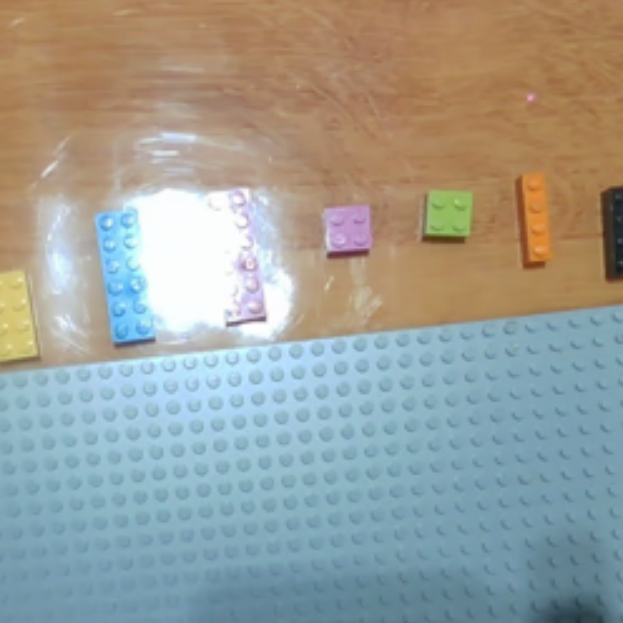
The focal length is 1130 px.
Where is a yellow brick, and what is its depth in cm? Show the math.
Location: (8, 295)
Endpoints: (4, 275), (17, 357)
Span in pixels = sqrt((17 - 4)^2 + (357 - 275)^2) = 83 px
Physical span ≈ 3.1 cm
Depth = focal length * physical span / span in pixels = 1130 * 3.1 / 83 = 42.2 cm
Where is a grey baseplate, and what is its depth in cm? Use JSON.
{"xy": [330, 531], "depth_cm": 42.5}
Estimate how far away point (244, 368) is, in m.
0.427
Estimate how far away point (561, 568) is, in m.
0.425
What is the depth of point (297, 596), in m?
0.425
